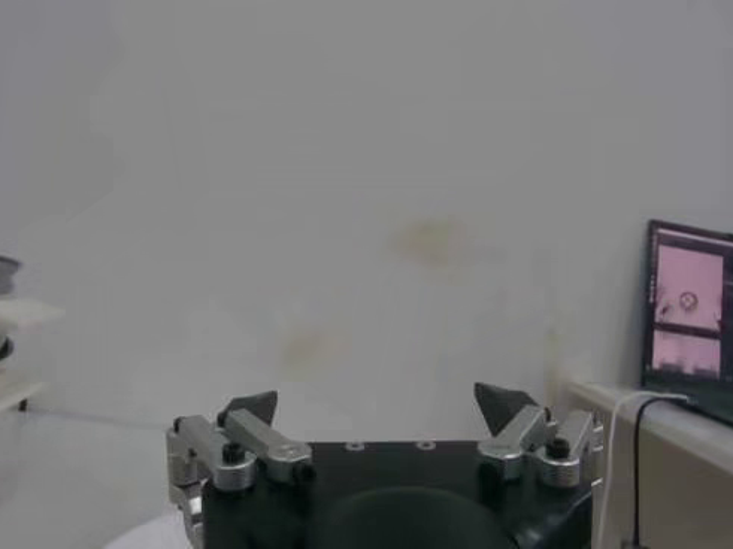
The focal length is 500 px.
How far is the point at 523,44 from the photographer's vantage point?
0.721 meters

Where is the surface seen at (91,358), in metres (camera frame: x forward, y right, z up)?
(0.643, -0.364, -0.112)

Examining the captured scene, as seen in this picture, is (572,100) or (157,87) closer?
(157,87)

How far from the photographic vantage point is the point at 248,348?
2.201 feet

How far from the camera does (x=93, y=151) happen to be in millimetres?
656

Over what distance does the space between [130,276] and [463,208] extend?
0.466 metres

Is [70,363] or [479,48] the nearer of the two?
[70,363]

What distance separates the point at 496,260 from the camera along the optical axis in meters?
0.718

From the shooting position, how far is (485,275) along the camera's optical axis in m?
0.716

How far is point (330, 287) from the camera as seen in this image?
68.5 cm

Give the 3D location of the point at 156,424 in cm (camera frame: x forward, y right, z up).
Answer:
(65.5, -28.3, -20.2)

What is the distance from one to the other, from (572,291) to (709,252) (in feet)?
0.755

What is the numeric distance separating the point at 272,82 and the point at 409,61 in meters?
0.194

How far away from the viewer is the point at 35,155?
0.645m

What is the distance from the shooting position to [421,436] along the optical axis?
2.320 ft

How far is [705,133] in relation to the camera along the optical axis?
767 millimetres

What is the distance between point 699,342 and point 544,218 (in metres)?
0.296

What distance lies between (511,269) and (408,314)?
0.165 meters

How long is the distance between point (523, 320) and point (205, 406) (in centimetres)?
46.5

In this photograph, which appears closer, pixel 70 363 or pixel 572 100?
pixel 70 363

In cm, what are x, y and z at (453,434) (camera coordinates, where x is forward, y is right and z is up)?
(71.3, 12.5, -23.2)
